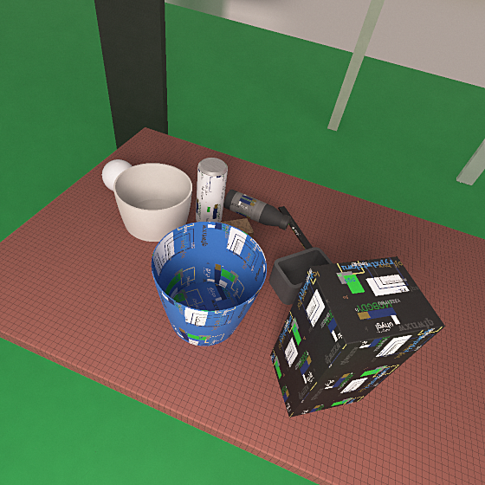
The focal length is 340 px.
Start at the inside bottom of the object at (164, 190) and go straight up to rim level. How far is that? 8.1 centimetres
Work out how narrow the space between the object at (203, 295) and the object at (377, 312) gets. 4.6 centimetres
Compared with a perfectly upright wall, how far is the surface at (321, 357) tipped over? 0°
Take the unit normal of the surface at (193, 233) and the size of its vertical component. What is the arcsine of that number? 7°
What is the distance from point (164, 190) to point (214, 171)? 16.1 centimetres
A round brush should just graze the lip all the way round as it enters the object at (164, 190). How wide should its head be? 13.2 centimetres
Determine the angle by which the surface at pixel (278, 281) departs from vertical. 0°
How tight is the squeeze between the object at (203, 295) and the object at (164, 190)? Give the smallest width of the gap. 9.3 centimetres
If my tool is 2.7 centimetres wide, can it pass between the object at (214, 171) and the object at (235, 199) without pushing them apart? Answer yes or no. No
